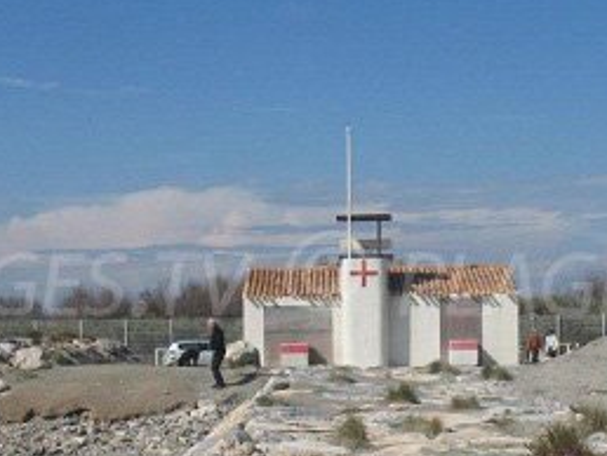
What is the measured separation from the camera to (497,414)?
12591mm

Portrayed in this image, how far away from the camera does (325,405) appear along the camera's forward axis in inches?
593

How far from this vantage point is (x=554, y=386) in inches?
754

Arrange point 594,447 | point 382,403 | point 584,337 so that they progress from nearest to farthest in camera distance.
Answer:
point 594,447, point 382,403, point 584,337

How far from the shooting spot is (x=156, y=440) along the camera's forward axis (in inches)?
796

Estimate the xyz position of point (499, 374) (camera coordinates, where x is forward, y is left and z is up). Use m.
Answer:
(21.35, -3.22, -2.41)

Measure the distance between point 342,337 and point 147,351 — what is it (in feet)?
45.2

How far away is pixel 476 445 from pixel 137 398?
14.2m

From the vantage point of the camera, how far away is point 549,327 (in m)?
38.2

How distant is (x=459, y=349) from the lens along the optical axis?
26379 mm

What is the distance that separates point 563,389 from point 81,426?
8.54 meters

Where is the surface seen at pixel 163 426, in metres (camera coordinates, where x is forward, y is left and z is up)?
(21.30, 2.26, -3.22)

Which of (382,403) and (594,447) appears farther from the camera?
(382,403)

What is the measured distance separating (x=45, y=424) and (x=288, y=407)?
9717 millimetres

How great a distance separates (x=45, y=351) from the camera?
105 ft

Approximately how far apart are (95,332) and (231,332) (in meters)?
5.92

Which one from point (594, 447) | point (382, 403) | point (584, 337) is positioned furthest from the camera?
point (584, 337)

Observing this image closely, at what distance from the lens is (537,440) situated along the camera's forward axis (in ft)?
29.4

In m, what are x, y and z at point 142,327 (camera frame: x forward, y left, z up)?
(42.04, 5.09, -3.19)

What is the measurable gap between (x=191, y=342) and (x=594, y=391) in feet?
59.2

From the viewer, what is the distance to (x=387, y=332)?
2661 centimetres
